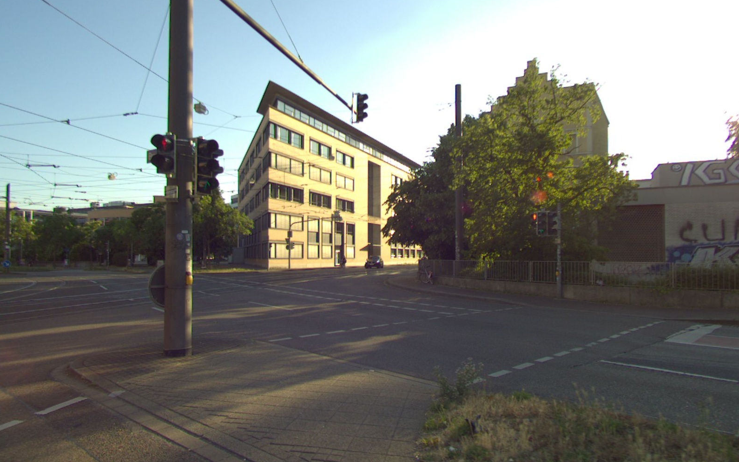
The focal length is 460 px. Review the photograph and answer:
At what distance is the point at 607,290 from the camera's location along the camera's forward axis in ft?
54.6

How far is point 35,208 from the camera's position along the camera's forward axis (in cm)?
3357

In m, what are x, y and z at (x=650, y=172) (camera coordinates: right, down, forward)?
(17.02, -3.43, 29.08)

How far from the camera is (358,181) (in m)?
76.9

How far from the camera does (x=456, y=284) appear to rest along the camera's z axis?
2286 cm

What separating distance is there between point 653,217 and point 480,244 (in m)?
10.2

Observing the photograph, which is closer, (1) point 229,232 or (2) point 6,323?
(2) point 6,323

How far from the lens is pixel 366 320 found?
11.9 meters

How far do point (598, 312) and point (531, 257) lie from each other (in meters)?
4.57

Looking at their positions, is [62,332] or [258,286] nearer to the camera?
[62,332]

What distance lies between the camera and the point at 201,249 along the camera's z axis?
5687 centimetres

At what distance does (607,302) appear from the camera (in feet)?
54.6

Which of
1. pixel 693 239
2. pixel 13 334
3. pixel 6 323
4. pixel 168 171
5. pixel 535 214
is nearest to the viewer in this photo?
pixel 168 171

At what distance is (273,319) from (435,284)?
1435cm

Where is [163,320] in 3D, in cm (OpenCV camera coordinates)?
(-531, 225, 1166)

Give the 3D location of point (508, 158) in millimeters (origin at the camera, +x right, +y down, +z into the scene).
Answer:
(5888, -3005, 20074)

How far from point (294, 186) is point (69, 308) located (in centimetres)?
4492

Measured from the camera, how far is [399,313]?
45.2 ft

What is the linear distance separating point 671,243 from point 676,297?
1078 centimetres

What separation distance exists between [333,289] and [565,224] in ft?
38.1

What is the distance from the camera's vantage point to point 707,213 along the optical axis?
23892mm

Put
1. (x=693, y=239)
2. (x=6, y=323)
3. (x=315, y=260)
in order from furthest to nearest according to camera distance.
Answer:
(x=315, y=260), (x=693, y=239), (x=6, y=323)

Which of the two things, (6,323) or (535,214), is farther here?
(535,214)
